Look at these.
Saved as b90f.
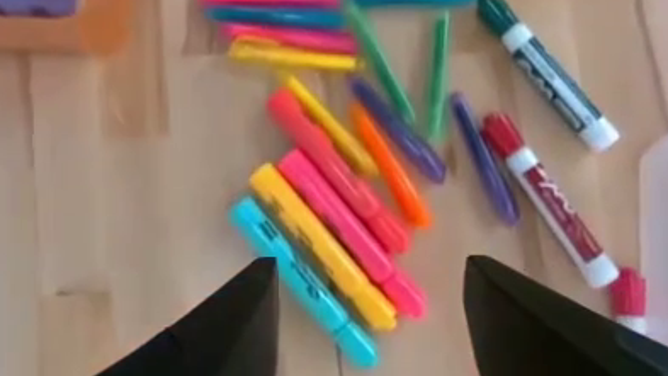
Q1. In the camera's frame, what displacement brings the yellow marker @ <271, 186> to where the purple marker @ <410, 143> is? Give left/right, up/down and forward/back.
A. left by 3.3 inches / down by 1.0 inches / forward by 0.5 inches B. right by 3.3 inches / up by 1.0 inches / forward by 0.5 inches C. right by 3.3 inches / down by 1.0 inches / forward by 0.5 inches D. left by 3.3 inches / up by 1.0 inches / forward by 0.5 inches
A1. B.

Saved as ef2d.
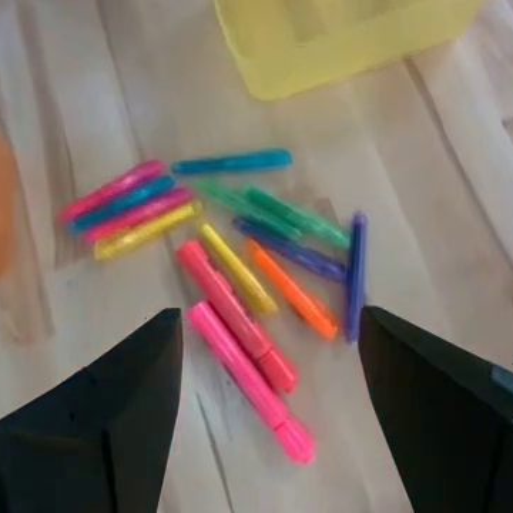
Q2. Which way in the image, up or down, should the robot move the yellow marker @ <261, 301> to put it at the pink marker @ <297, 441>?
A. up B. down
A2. B.

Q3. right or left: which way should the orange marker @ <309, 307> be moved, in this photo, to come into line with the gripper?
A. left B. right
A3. A.

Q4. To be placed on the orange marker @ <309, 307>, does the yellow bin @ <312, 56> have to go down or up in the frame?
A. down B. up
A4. A.

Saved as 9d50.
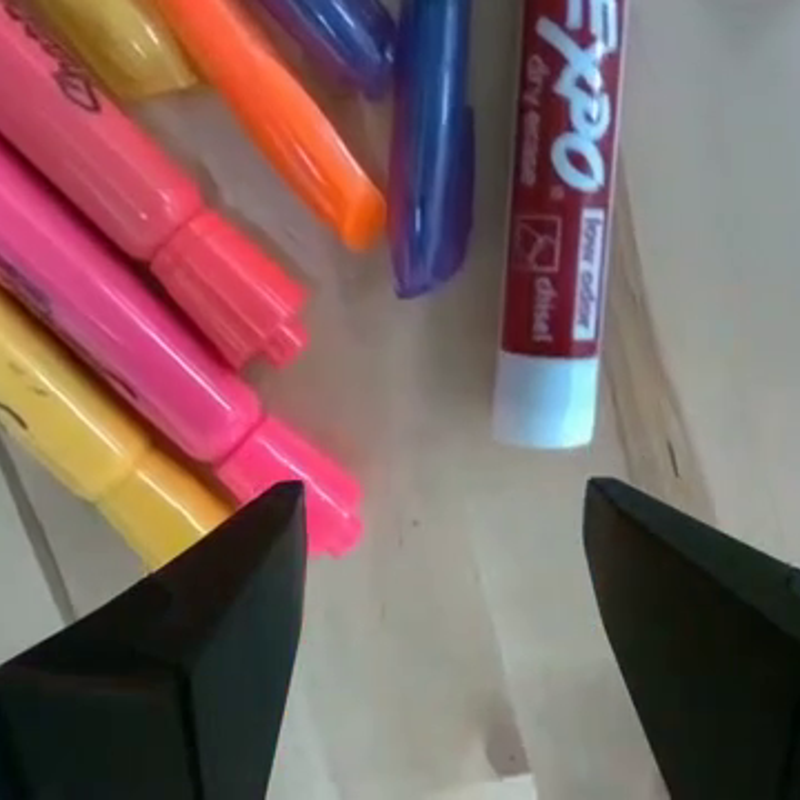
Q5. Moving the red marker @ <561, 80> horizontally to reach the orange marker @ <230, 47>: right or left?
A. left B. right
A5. A.

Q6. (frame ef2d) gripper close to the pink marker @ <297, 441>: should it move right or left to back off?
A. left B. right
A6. A.

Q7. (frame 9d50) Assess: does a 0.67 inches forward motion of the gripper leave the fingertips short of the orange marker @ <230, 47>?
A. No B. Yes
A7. B.

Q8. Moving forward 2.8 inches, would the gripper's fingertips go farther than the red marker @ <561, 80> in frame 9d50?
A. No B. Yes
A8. B.

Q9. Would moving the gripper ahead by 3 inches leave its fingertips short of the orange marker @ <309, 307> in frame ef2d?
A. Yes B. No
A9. A.

